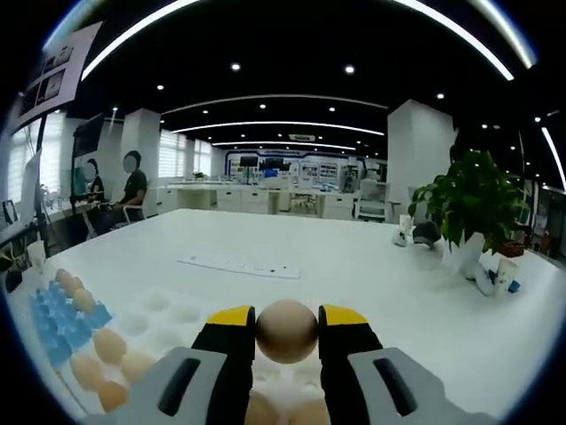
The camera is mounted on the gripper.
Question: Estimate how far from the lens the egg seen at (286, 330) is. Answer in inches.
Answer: ~3.5 in

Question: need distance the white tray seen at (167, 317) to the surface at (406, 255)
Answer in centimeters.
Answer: ~60.8 cm

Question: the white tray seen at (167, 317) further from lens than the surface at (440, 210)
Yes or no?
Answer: no

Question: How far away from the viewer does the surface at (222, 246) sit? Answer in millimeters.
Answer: ~509 mm

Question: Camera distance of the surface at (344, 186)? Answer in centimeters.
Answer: ~319.0 cm

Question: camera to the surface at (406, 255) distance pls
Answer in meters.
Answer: ~0.478 m

